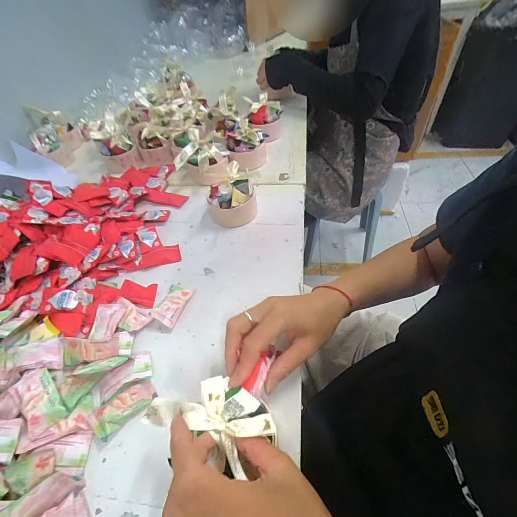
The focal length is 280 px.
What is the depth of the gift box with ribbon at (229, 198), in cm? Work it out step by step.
Endpoints: (232, 160), (232, 228)
Actual size ≈ 11.1 cm
Size in the image = 228 - 160 = 68 px
Depth = focal length · actual size / size in the image = 280 · 11.1 / 68 = 45.7 cm
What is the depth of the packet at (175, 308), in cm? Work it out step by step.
Endpoints: (183, 287), (160, 326)
Actual size ≈ 6.2 cm
Size in the image = √((183 - 160)² + (326 - 287)²) = 45 px
Depth = focal length · actual size / size in the image = 280 · 6.2 / 45 = 38.6 cm
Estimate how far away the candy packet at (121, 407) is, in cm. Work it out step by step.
Endpoints: (94, 432), (152, 384)
Actual size ≈ 8.1 cm
Size in the image = √((152 - 94)² + (432 - 384)²) = 75 px
Depth = focal length · actual size / size in the image = 280 · 8.1 / 75 = 30.2 cm
